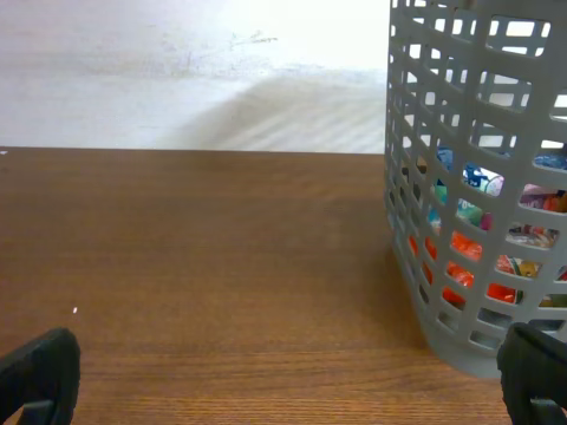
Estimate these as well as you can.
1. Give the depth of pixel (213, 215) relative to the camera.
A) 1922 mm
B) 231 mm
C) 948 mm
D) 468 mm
D
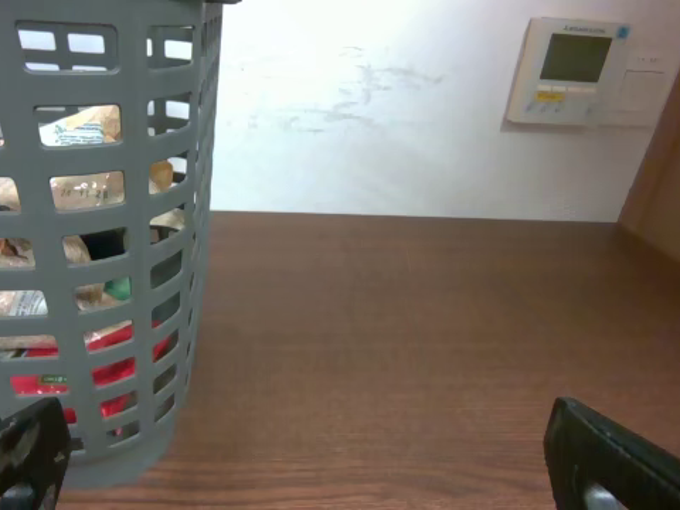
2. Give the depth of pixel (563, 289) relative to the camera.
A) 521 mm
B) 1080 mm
A
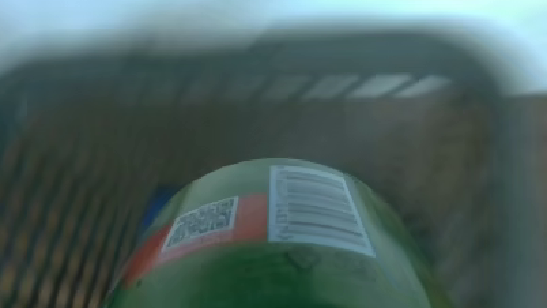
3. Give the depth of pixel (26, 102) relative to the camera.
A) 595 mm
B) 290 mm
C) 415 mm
C
